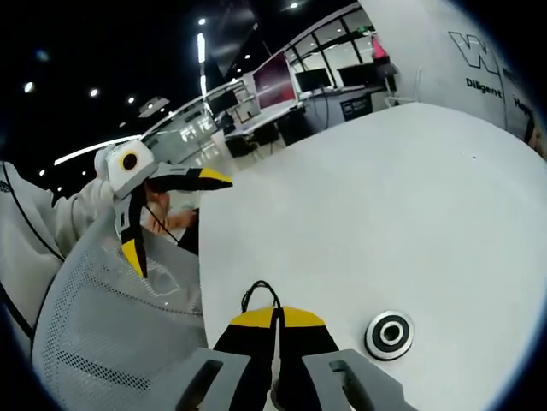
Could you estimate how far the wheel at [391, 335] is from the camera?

94 millimeters.

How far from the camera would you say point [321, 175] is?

340 millimeters.

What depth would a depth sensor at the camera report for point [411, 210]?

193 millimeters.

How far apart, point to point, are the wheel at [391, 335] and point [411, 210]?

169 millimeters.

